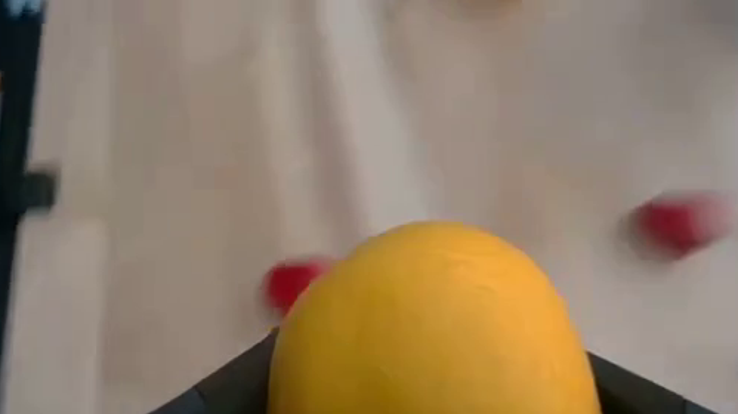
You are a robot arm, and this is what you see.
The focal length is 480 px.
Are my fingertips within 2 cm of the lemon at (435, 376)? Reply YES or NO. NO
